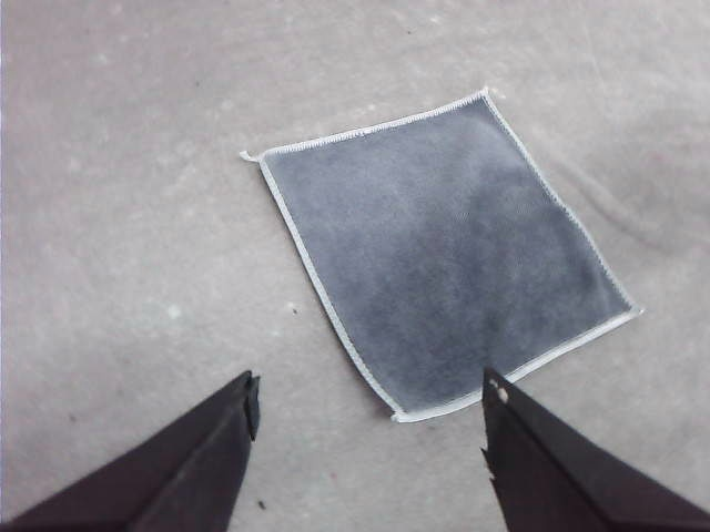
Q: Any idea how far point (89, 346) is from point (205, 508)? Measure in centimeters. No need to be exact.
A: 28 centimeters
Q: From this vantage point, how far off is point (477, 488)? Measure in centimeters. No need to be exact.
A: 31 centimeters
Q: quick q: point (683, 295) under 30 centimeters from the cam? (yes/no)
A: no
